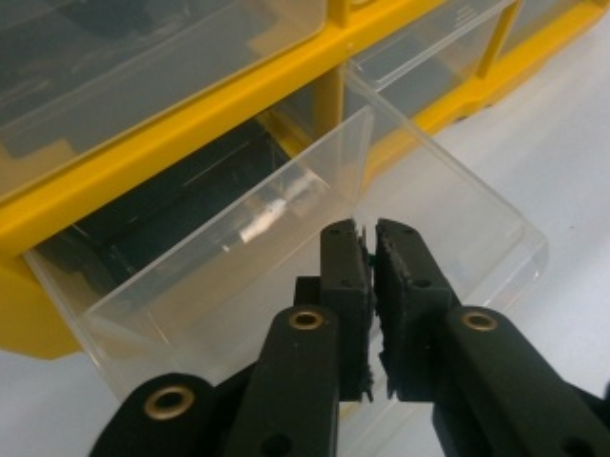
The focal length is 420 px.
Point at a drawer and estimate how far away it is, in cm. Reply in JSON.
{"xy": [134, 332], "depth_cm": 14.4}
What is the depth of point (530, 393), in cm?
5.6
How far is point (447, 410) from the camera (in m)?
0.073
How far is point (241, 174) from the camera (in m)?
0.231
